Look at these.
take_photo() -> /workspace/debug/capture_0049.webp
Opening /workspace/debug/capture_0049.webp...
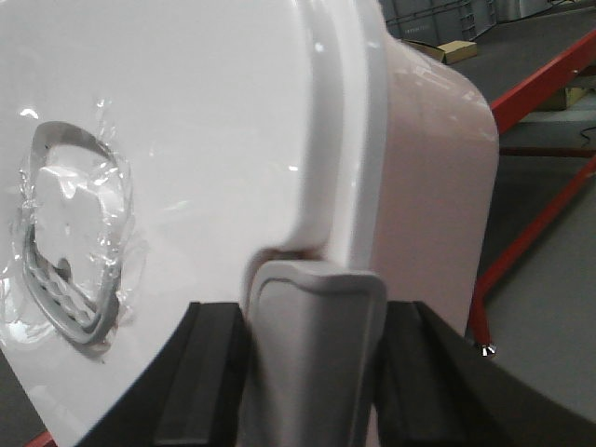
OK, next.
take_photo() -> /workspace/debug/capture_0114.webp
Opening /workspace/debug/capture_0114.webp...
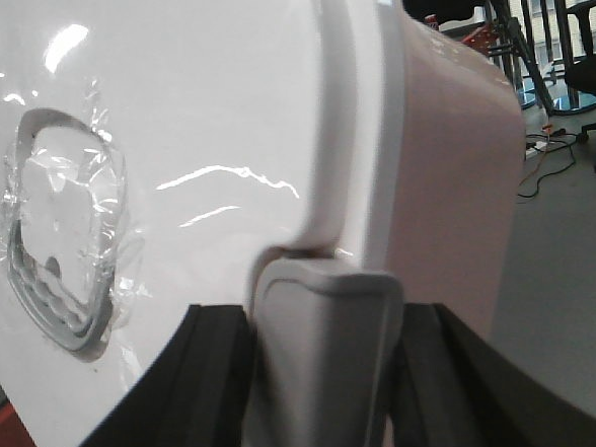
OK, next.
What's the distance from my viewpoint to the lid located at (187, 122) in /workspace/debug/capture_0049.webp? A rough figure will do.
15 centimetres
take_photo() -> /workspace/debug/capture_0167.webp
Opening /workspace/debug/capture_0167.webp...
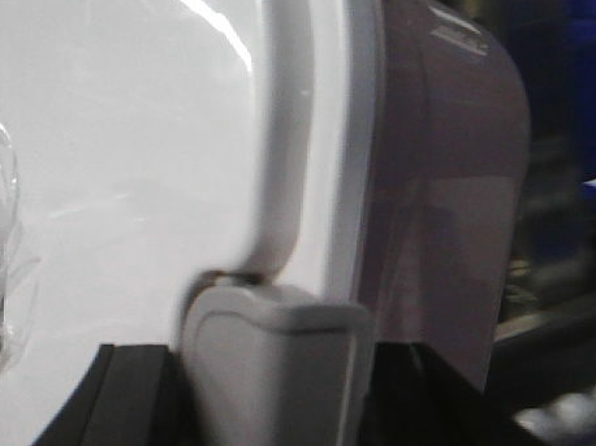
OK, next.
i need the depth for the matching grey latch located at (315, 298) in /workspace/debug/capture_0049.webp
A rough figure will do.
10 centimetres
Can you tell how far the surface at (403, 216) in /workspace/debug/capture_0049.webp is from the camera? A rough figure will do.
15 centimetres
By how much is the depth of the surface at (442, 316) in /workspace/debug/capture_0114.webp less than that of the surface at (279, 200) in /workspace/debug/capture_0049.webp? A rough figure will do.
2 centimetres
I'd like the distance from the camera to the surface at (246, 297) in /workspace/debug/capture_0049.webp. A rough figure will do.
13 centimetres
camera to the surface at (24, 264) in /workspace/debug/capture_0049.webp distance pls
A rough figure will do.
29 centimetres
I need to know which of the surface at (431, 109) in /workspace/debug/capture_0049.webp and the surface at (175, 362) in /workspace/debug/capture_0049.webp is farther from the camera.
the surface at (431, 109) in /workspace/debug/capture_0049.webp
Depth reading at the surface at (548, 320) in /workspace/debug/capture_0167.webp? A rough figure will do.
43 centimetres
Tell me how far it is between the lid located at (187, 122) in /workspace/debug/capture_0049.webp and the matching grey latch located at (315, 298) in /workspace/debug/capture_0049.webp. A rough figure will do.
8 centimetres
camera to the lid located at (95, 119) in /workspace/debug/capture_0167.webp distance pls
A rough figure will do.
13 centimetres
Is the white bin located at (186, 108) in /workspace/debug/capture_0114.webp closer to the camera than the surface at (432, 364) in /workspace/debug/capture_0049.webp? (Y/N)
N
